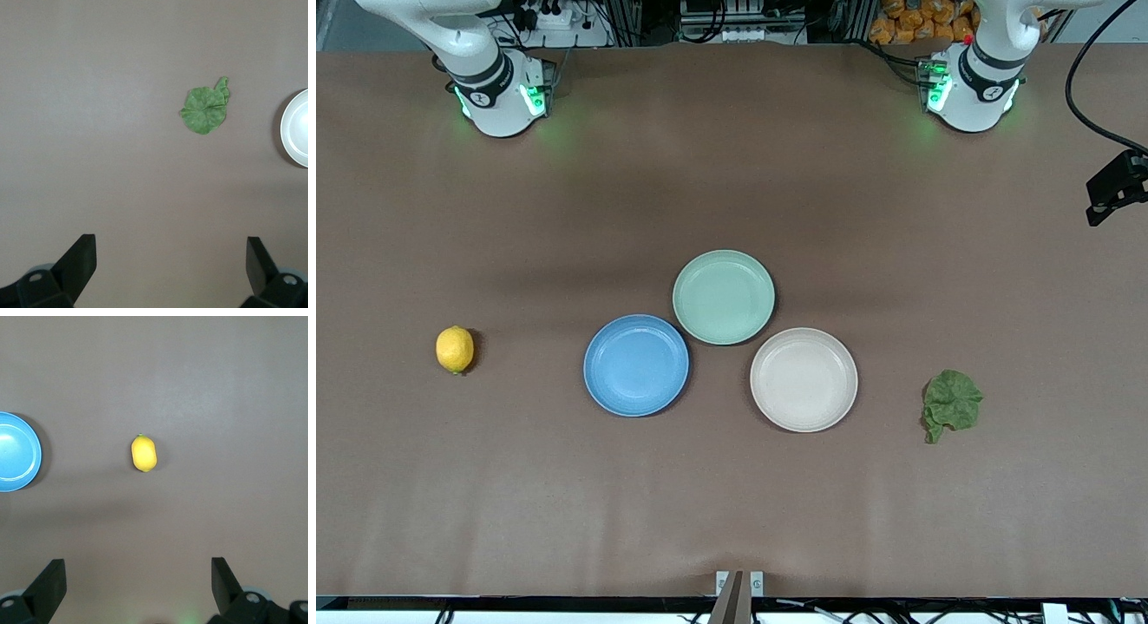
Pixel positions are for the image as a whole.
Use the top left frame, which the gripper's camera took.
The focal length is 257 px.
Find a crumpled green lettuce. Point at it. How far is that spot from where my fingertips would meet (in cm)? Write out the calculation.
Where the fingertips would meet: at (171, 249), depth ≈ 16.4 cm
Crumpled green lettuce: at (205, 109), depth ≈ 62.2 cm
Forward = object depth − fingertip depth = 62.2 − 16.4 = 45.8 cm
Right of the fingertips ≈ 5.4 cm
Down from the fingertips ≈ -16.6 cm
Straight-line distance = √(forward² + right² + down²) = √(45.8² + 5.4² + (-16.6)²) = 49.0 cm
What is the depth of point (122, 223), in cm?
65.7
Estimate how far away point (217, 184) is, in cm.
64.4
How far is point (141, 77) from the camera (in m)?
0.618
